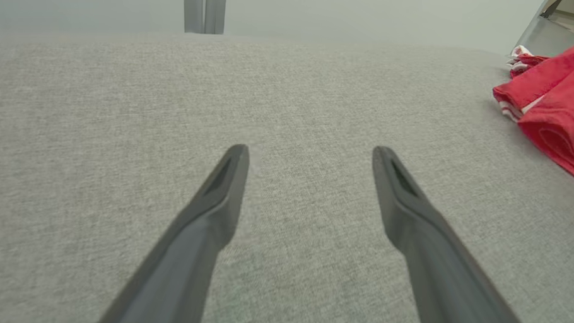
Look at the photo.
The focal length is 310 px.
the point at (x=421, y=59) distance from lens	15.0 inches.
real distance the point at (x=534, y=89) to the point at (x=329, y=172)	9.5 inches.
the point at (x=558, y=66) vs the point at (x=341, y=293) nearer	The point at (x=341, y=293).
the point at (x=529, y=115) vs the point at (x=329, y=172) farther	The point at (x=529, y=115).
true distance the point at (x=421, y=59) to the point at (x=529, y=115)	6.3 inches.
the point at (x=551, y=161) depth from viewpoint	10.0 inches.
